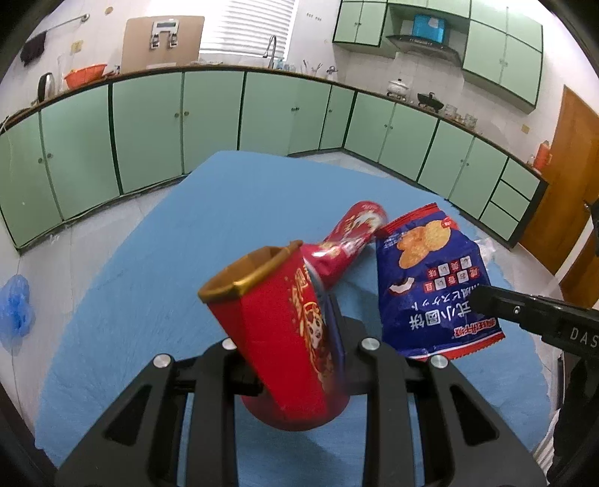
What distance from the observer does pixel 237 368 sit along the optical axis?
0.224 ft

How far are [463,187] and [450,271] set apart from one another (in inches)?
84.43

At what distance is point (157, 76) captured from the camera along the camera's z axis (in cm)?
80.5

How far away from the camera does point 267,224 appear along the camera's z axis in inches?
11.26

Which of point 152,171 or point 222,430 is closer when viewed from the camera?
point 222,430

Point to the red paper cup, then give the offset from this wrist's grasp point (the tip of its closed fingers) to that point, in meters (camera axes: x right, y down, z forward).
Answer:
[285, 337], offset (-0.004, -0.010, -0.071)

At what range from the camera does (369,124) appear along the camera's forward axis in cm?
211.6

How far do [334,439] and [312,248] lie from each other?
0.478 ft

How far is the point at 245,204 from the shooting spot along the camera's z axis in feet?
1.025

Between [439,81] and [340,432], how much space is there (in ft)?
9.689

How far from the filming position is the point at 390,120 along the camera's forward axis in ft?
6.345

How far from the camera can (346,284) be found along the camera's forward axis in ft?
0.750

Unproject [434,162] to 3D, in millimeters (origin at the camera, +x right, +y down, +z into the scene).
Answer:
(1244, -792, 1810)

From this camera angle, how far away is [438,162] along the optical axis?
5.834ft

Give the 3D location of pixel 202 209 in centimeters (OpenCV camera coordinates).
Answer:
(-13.4, -5.0, 28.8)

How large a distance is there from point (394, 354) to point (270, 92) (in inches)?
70.24

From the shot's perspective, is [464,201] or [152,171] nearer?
[152,171]

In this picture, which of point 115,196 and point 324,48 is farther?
point 324,48
